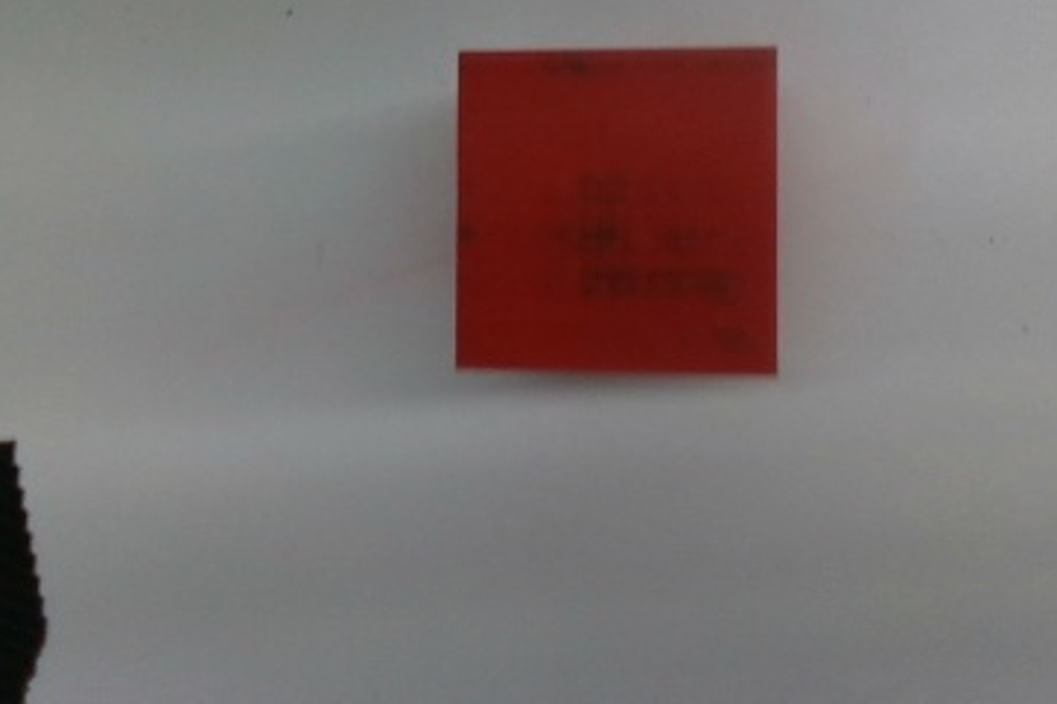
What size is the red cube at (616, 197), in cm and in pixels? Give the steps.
Real span ≈ 5.1 cm
Endpoints: (616, 51), (616, 369)
Apparent span = 369 − 51 = 318 px
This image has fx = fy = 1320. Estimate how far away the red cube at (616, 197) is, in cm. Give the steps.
Depth = focal length × real span / apparent span = 1320 × 5.1 / 318 = 21.2 cm
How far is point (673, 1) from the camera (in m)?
0.26
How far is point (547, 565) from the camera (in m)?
0.26
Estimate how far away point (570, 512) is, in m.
0.26
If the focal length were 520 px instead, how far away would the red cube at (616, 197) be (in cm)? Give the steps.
Depth = focal length × real span / apparent span = 520 × 5.1 / 318 = 8.3 cm
